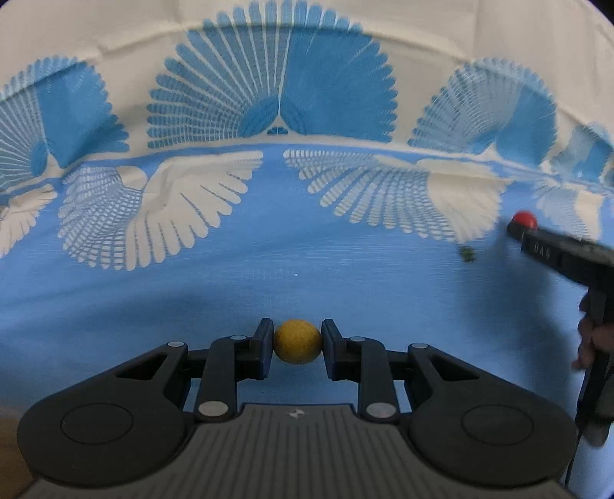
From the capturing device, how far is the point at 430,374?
0.240 feet

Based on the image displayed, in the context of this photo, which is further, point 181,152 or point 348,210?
point 181,152

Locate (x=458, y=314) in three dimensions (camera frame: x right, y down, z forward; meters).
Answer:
(0.128, 0.046, 0.200)

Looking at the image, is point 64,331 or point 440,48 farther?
point 440,48

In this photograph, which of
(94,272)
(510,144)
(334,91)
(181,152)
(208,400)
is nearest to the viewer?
(208,400)

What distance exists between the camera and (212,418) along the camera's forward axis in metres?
0.056

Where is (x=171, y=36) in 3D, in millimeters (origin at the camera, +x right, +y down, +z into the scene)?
(-120, -208, 188)

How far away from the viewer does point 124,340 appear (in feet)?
0.601

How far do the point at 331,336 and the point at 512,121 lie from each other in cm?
38.9

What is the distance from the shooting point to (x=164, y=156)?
0.276 m

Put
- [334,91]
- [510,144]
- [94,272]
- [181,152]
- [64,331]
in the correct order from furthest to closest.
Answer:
1. [510,144]
2. [181,152]
3. [334,91]
4. [94,272]
5. [64,331]

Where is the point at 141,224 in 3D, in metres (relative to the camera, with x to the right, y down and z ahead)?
(-0.149, -0.031, 0.240)

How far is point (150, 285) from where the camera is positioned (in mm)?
209

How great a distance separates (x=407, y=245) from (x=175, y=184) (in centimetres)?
22.9

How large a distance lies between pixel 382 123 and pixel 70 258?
0.364m

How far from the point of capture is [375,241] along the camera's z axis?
9.29 inches

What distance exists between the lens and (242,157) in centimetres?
28.0

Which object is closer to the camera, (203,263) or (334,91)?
(203,263)

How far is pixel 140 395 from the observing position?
59mm

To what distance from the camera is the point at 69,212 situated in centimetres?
25.3

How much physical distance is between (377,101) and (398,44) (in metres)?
0.071

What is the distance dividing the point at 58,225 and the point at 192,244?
192 millimetres

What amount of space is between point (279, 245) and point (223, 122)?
146 millimetres
